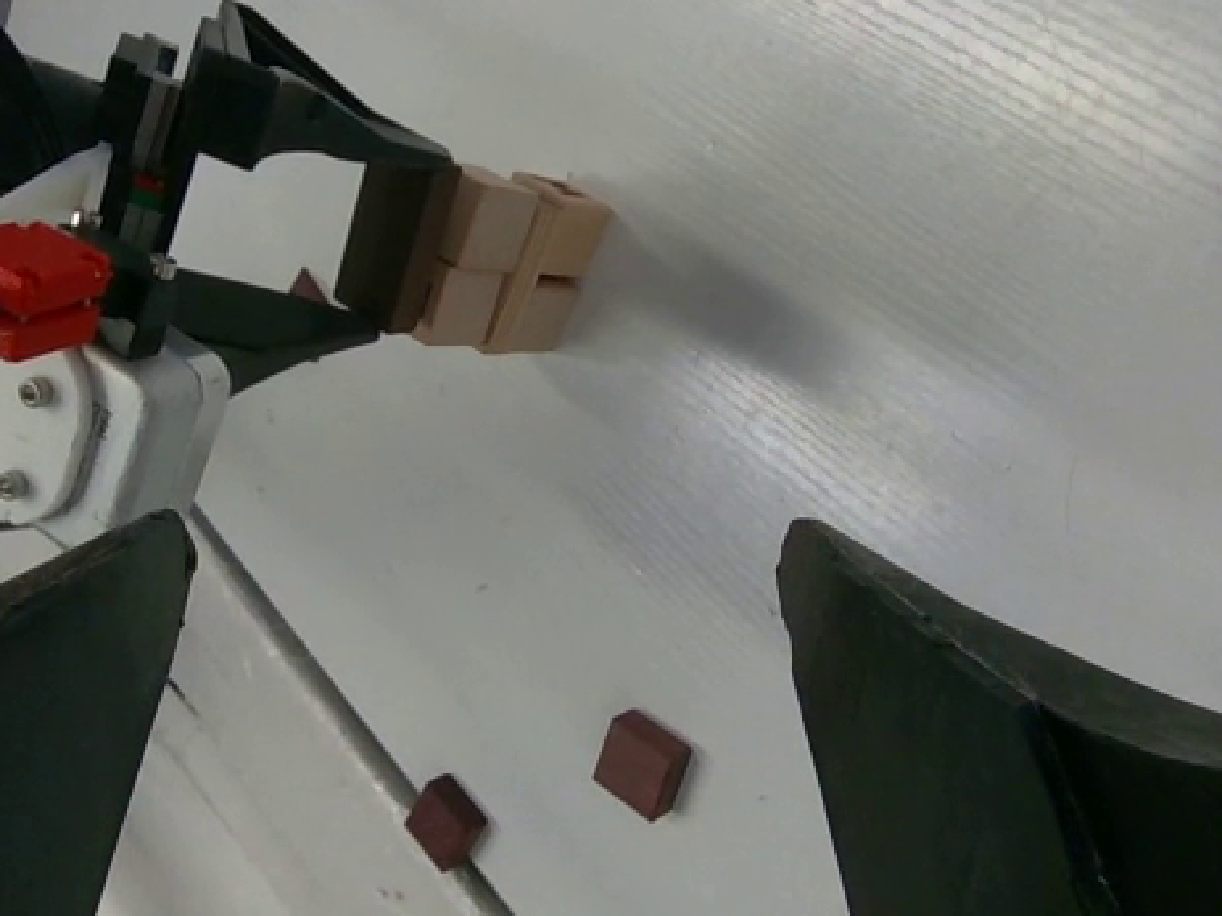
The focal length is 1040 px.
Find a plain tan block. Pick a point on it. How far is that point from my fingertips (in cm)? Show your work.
Where the fingertips would meet: pixel (480, 538), depth ≈ 14.9 cm
Plain tan block: pixel (463, 296), depth ≈ 36.7 cm
Ahead = object depth - fingertip depth = 36.7 - 14.9 = 21.8 cm
Right of the fingertips ≈ -1.4 cm
Down from the fingertips ≈ -5.8 cm
Straight-line distance = √(ahead² + right² + down²) = √(21.8² + (-1.4)² + (-5.8)²) = 22.6 cm
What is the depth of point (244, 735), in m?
0.569
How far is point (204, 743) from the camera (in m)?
0.605
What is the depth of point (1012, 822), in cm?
7.9
